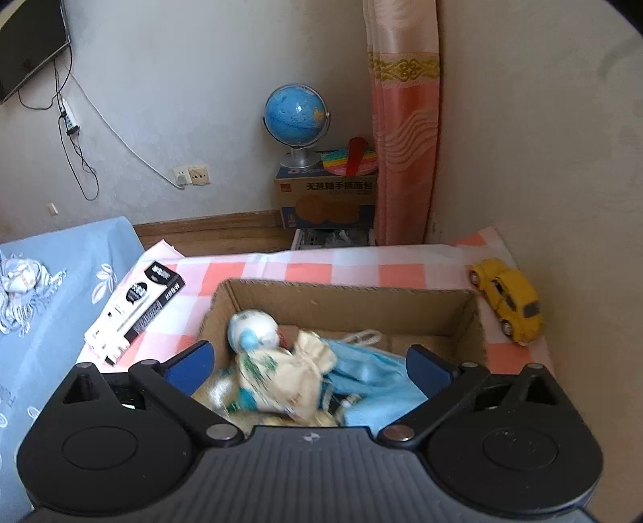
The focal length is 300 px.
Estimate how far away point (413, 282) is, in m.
0.334
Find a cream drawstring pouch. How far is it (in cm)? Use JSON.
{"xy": [281, 378], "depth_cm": 20.8}
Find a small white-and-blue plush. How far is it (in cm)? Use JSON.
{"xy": [253, 328], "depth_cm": 24.9}
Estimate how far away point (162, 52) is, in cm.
79.5
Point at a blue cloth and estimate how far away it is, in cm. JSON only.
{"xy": [369, 376], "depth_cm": 21.0}
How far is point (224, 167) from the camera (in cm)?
116.7
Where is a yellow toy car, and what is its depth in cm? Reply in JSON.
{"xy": [508, 299], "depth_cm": 26.1}
